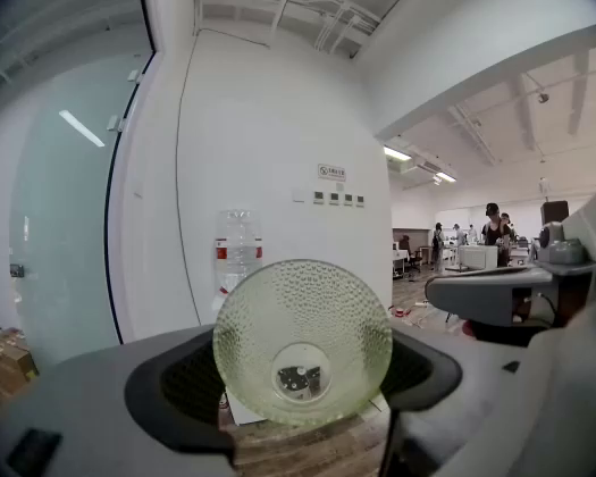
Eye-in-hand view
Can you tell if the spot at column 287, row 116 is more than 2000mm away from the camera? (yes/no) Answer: no
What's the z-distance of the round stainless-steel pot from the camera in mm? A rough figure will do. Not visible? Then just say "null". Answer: null
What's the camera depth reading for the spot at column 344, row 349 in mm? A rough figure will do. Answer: 86
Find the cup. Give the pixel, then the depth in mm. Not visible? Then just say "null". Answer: column 303, row 340, 89mm
